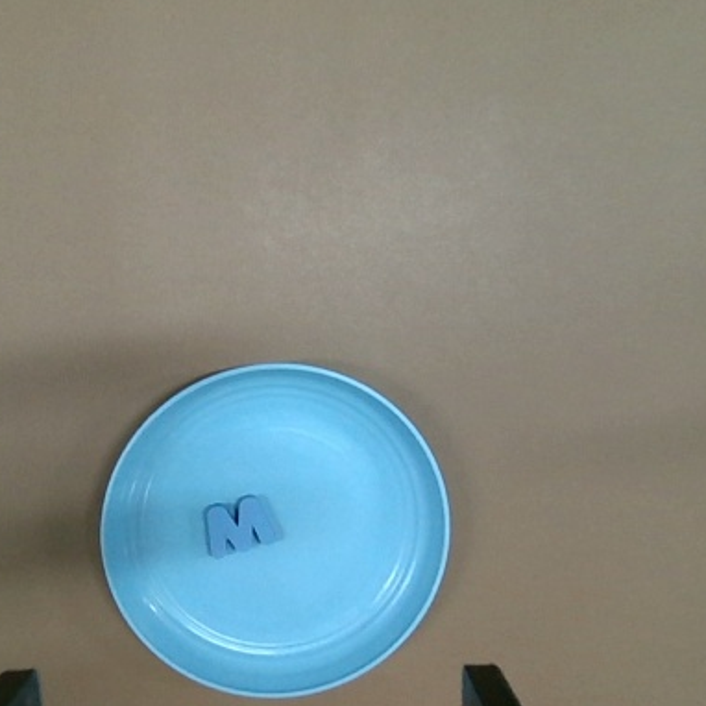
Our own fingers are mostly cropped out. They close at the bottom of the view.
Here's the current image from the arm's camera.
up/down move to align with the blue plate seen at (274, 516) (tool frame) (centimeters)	down: 3
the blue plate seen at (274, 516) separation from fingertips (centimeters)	26
